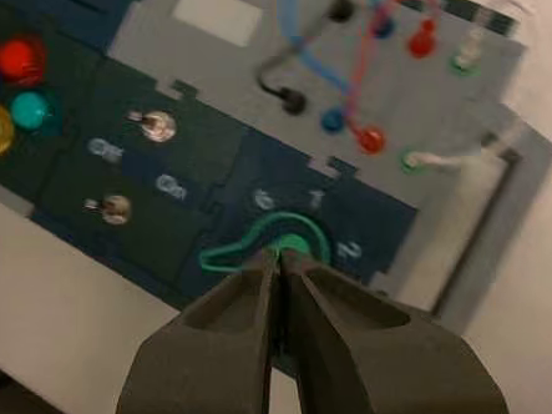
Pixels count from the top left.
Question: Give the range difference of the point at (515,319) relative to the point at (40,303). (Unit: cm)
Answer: -5.5

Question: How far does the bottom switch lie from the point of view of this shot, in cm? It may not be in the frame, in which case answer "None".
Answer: 30.3

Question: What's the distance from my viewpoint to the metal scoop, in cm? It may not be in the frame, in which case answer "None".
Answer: None

